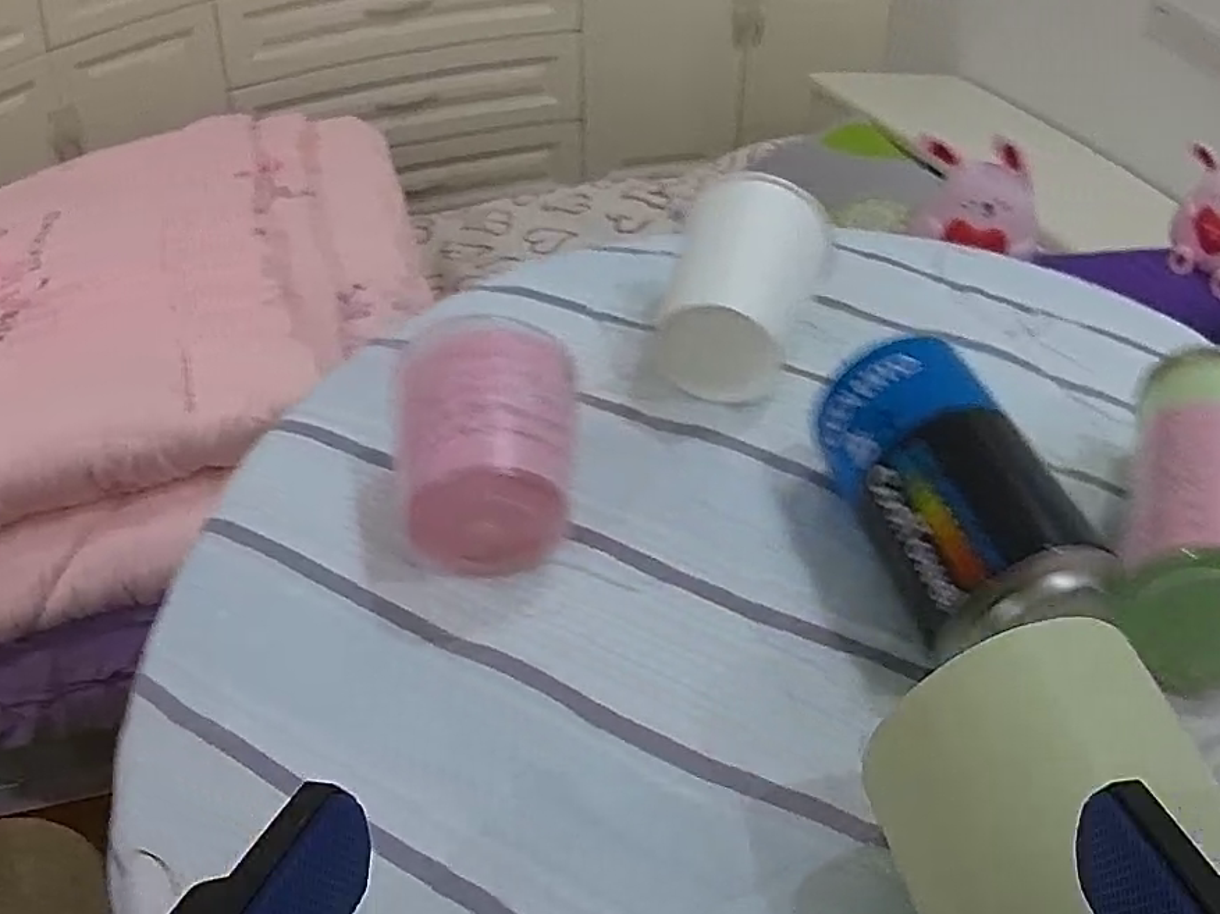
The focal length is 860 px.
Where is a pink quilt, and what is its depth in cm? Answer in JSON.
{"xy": [28, 402], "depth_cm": 57.8}
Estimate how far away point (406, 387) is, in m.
0.266
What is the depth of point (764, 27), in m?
1.753
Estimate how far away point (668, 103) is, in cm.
181.3
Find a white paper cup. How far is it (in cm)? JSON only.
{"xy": [754, 245], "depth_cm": 33.6}
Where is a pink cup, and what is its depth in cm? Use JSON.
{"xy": [484, 390], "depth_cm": 26.3}
